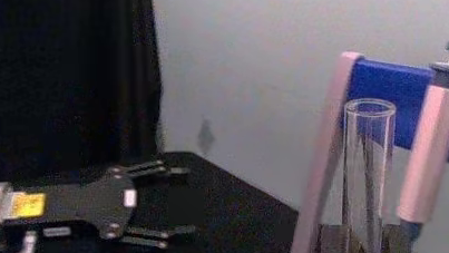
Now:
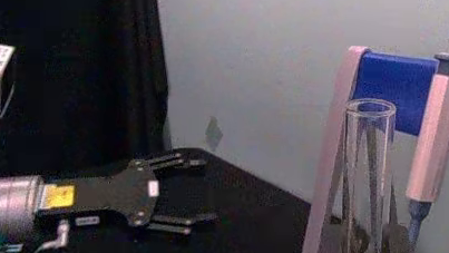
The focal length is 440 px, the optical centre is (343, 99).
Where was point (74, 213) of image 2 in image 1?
[42, 223]
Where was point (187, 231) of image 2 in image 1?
[163, 244]
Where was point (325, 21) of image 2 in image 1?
[320, 26]
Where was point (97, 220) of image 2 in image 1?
[68, 231]
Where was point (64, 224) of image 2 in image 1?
[30, 235]
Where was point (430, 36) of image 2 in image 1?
[427, 44]
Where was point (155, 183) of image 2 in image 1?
[132, 192]
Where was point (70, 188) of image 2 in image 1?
[40, 197]
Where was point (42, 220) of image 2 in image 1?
[7, 230]
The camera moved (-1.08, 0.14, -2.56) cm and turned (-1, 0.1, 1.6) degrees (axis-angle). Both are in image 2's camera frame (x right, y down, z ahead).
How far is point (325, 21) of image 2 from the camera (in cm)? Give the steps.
Same point in image 1: (320, 26)
Lens distortion: small
Corrected for the turn = (320, 26) rotated by (1, -0.1, -1.6) degrees = (317, 19)
Shift in x = 317 − 325 = -8 px, too small to triangulate
Estimated depth ≈ 61.8 cm
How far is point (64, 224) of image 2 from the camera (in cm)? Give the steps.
Same point in image 1: (30, 235)
Lens distortion: too large to triangulate
Estimated depth ≈ 37.4 cm
